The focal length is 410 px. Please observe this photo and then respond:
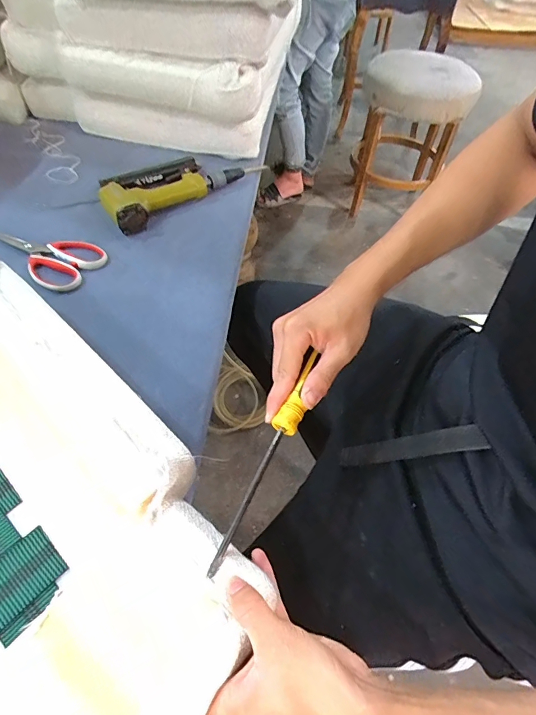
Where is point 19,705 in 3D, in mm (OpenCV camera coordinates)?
(-158, 221, 258)

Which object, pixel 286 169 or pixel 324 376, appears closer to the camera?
pixel 324 376

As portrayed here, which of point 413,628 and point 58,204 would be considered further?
point 58,204

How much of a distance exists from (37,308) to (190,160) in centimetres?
42.9

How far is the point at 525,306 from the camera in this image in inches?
11.71

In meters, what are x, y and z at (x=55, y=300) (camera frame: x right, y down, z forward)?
(-0.291, -0.078, 0.556)

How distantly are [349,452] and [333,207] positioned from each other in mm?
1793

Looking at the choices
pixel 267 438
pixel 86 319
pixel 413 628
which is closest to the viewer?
pixel 413 628

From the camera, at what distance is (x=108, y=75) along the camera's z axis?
70.1 centimetres

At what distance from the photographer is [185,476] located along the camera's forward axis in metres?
0.363

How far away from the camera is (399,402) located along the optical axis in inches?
17.65

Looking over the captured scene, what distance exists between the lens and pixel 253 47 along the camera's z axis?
0.617 metres

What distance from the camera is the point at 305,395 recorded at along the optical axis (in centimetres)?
36.8

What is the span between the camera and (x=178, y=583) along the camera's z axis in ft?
1.005

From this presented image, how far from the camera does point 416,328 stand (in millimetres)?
513

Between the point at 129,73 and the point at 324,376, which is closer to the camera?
the point at 324,376

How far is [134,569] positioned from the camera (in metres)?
0.314

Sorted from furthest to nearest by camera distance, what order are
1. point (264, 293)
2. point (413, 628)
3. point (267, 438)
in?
point (267, 438), point (264, 293), point (413, 628)

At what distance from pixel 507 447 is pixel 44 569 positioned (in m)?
0.382

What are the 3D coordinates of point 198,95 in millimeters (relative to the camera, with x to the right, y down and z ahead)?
(-115, -433, 673)

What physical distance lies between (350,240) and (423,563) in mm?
1769

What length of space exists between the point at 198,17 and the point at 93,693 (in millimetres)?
805

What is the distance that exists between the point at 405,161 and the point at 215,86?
78.68 inches
